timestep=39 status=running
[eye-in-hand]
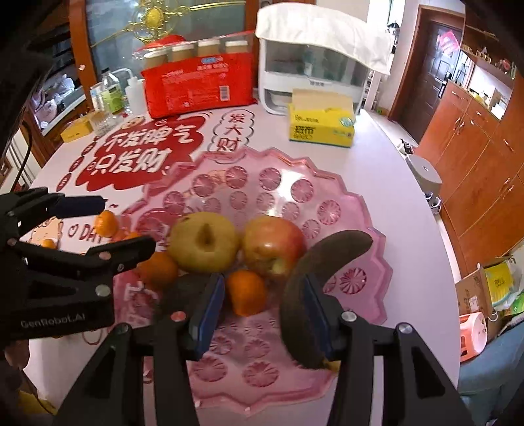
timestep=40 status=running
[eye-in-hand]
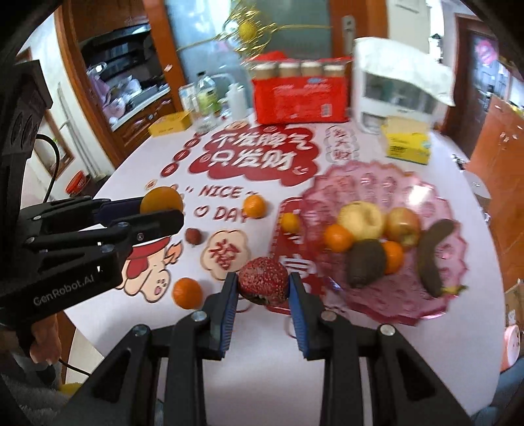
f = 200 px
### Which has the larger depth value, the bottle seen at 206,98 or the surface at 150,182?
The bottle seen at 206,98.

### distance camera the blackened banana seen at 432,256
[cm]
About 18.9 centimetres.

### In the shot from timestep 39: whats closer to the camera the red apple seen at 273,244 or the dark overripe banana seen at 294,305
The dark overripe banana.

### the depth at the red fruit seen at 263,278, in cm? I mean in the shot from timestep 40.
About 10.8 centimetres.

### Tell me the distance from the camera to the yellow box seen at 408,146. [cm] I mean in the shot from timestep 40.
About 36.5 centimetres.

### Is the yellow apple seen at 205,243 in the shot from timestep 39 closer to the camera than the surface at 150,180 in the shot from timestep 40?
Yes.

